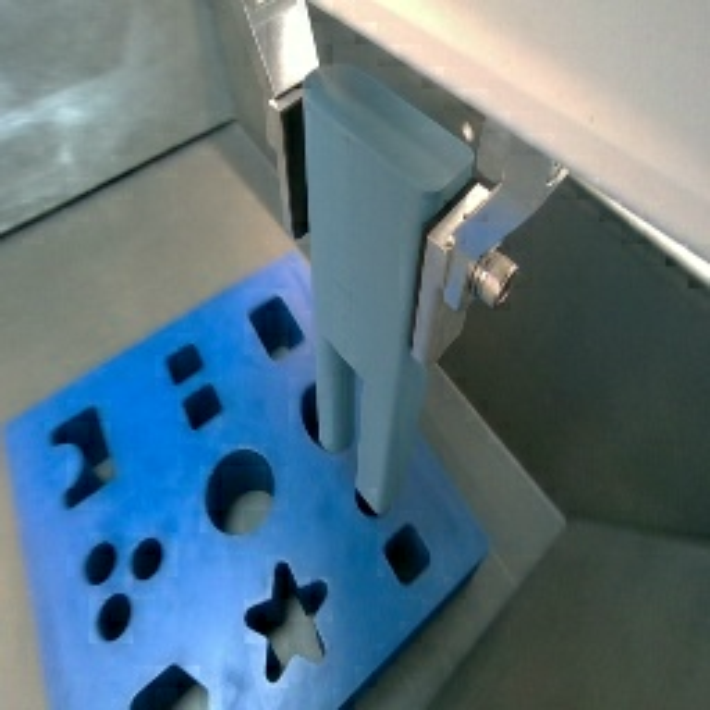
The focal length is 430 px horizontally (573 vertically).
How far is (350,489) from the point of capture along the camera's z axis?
267mm

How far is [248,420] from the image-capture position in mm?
290

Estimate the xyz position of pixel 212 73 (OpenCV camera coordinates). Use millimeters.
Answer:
(-163, -256, 520)

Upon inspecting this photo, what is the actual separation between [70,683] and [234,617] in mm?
84

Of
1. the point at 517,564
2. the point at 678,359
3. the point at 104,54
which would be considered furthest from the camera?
the point at 104,54

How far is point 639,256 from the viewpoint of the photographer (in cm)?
22.7

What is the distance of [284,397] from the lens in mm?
298

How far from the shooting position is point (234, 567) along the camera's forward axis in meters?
0.246

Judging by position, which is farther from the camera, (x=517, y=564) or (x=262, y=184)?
(x=262, y=184)

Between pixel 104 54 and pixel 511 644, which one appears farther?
pixel 104 54

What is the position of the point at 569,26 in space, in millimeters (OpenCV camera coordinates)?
(35, -38, 66)

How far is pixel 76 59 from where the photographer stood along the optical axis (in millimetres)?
461

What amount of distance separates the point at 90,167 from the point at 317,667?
45.7cm

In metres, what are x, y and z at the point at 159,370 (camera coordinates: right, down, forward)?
(-0.134, 0.008, 0.308)

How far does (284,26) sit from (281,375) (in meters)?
0.202

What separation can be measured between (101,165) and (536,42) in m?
0.520

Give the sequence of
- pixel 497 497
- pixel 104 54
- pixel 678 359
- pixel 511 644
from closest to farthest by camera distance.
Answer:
pixel 678 359
pixel 511 644
pixel 497 497
pixel 104 54

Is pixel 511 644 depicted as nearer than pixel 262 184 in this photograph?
Yes

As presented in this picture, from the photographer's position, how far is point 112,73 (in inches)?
18.76

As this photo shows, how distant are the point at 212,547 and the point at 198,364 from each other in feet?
0.378

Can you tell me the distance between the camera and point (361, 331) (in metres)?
0.153

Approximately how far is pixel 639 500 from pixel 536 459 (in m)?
0.067

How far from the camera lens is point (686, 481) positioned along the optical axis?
0.241 m
